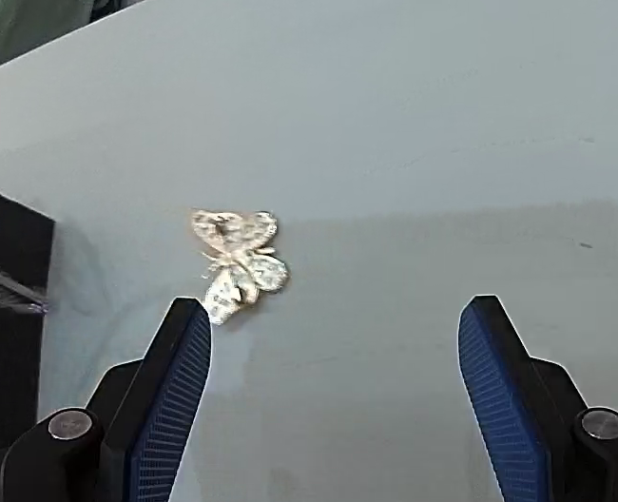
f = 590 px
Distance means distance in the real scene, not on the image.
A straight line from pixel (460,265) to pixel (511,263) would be 1.5 centimetres long.
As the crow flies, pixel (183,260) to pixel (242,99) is 6.7 centimetres.
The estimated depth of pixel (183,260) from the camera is 21.6 centimetres.
